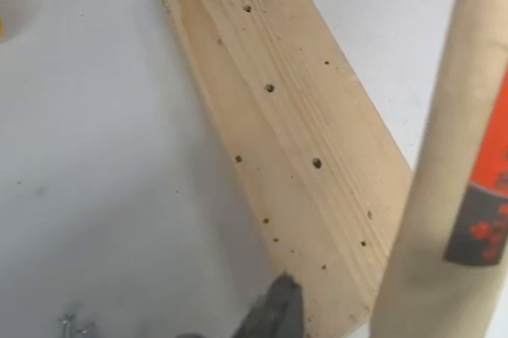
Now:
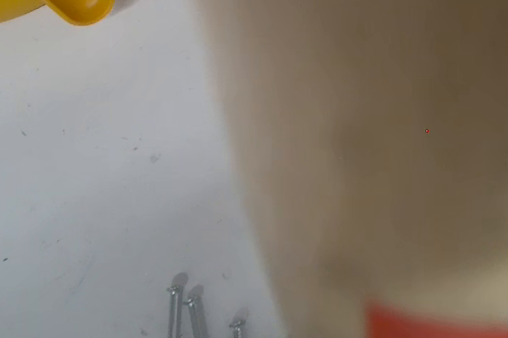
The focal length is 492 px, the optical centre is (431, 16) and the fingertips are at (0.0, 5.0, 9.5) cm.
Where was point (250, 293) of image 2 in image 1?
[149, 314]
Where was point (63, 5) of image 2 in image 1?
out of view
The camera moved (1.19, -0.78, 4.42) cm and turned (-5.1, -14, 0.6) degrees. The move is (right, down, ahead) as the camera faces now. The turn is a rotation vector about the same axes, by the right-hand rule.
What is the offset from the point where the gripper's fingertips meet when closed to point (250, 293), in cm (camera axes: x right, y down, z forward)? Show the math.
In image 1: (149, 314)
Lens distortion: small
Corrected for the turn = (149, 314) rotated by (5.1, 14, -0.6) degrees = (303, 234)
Parallax in y = 234 - 293 = -59 px
Pixels from centre = 234 - 16 = 218 px
Depth = (focal length * move down - pixels from centre * move ahead) / parallax = (492 * (-0.78) - 218 * 4.42) / (-59) = (-383.76 - 963.56) / (-59) = -1347.32 / (-59) = 22.8 cm
Right of the camera ≈ -8.5 cm
Down from the camera ≈ 12.0 cm
From the fingertips = (right, down, depth) - fingertips = (-8.5, 12.0, 22.8) - (0.0, 5.0, 9.5) = (-8.5, 7.0, 13.3) cm
Between the fingers? no
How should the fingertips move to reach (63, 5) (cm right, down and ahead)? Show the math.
In image 1: out of view, so can't triangulate
Estimated depth ≈ 24.8 cm
Right of the camera = (x - centre x) * depth / focal length = (63 - 431) * 24.8 / 492 = -18.5 cm
Down from the camera = (y - centre y) * depth / focal length = (5 - 16) * 24.8 / 492 = -0.6 cm
From the fingertips = (right, down, depth) - fingertips = (-18.5, -0.6, 24.8) - (0.0, 5.0, 9.5) = (-18.5, -5.6, 15.3) cm
Between the fingers? no
